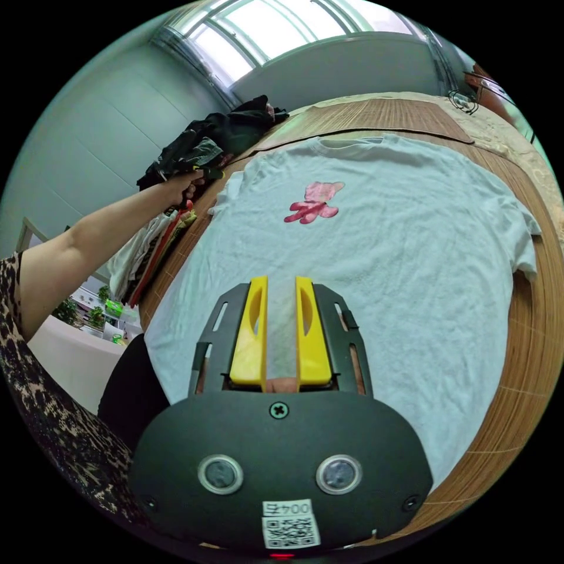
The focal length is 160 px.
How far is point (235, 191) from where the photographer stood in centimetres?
46.9

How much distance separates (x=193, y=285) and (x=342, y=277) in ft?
1.076

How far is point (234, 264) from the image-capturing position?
0.316 m

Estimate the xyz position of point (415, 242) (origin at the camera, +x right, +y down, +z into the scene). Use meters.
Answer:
(0.172, -0.057, 0.170)

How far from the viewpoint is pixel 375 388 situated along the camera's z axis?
0.131 m

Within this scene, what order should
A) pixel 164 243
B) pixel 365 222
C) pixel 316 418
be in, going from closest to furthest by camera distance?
pixel 316 418
pixel 365 222
pixel 164 243

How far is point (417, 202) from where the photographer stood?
18.7cm

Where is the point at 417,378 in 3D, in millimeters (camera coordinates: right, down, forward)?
(132, 90, 114)

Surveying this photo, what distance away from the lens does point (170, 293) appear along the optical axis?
0.406 meters

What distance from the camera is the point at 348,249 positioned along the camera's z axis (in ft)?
0.701

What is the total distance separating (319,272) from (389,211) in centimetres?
14.8

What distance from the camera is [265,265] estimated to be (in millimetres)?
272

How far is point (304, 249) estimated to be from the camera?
24.8 centimetres

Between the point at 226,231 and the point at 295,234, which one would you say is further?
the point at 226,231

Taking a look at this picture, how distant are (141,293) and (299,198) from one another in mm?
695

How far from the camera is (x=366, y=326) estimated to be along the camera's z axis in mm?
163

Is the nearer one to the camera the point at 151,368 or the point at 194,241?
the point at 151,368

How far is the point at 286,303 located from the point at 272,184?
0.342 m

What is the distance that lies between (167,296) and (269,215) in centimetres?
36.3

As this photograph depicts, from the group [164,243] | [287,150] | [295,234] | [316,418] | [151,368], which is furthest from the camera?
[164,243]

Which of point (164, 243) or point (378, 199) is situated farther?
point (164, 243)

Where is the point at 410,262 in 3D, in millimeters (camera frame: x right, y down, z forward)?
(155, -30, 165)

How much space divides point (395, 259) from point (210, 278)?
33.6 centimetres
